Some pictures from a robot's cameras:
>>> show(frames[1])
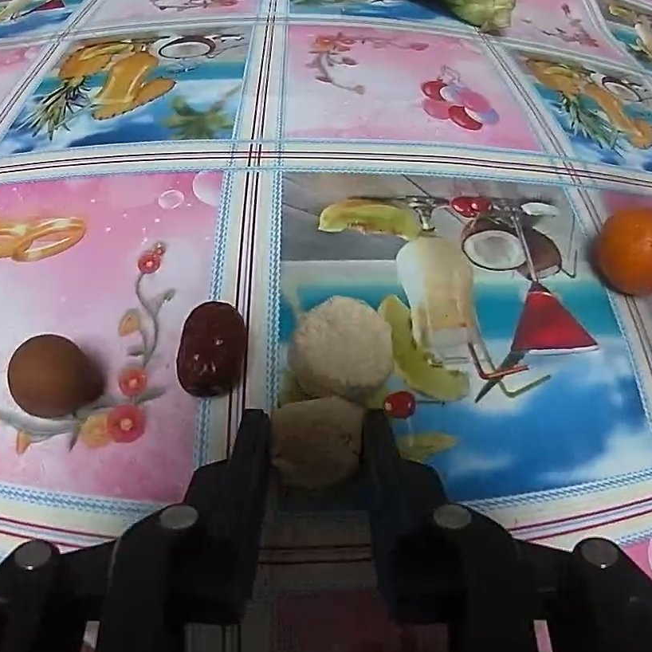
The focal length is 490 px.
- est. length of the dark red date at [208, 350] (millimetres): 27
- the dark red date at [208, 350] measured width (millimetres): 18
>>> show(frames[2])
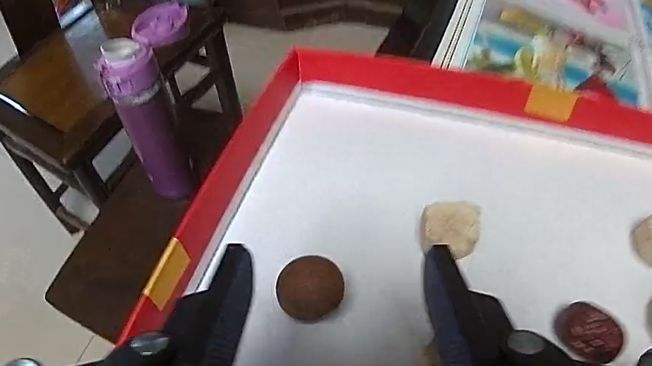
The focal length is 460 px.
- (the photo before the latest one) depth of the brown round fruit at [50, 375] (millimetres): 114
